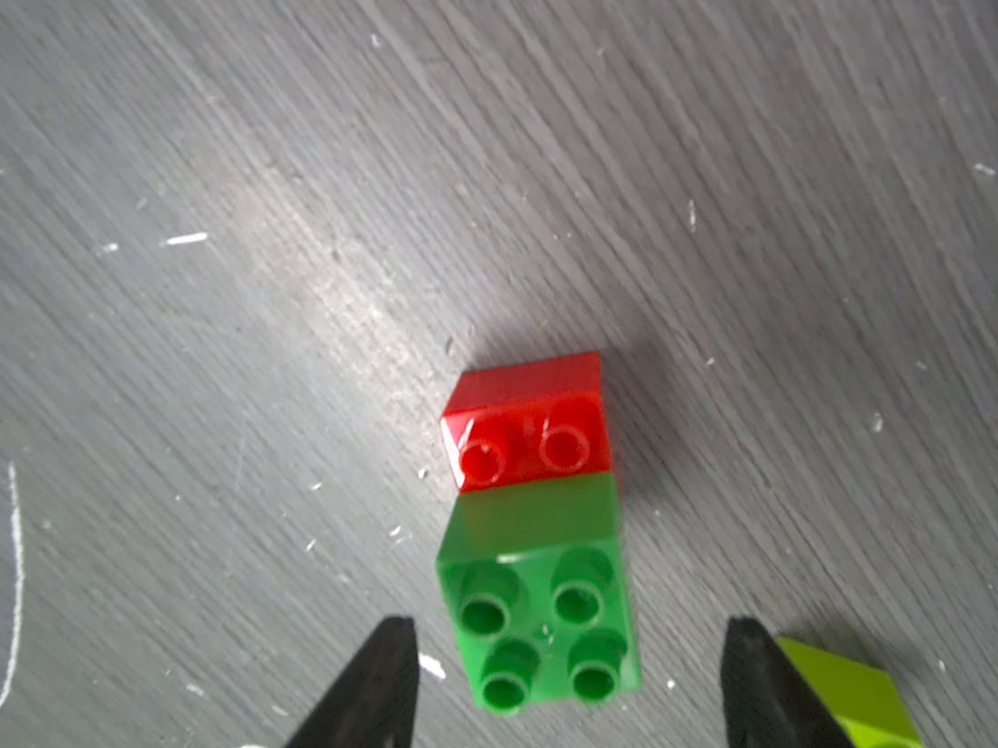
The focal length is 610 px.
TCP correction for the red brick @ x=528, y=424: 1.2 centimetres left; 1.7 centimetres up
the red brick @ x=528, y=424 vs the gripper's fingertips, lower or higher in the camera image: higher
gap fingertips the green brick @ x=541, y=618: 1.3 centimetres
